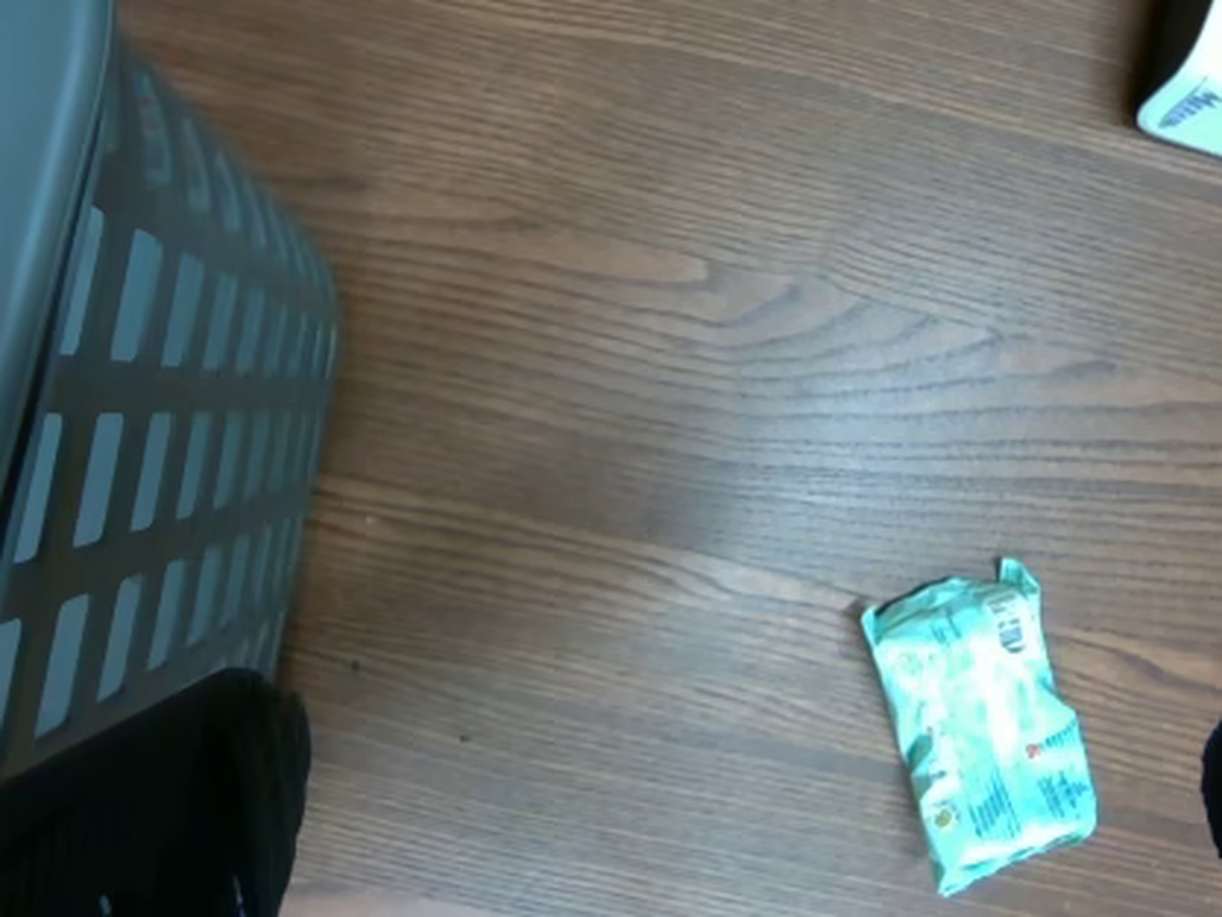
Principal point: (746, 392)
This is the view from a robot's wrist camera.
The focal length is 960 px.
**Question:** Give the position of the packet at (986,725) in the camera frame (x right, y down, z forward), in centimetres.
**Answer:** (9.7, 13.5, 38.5)

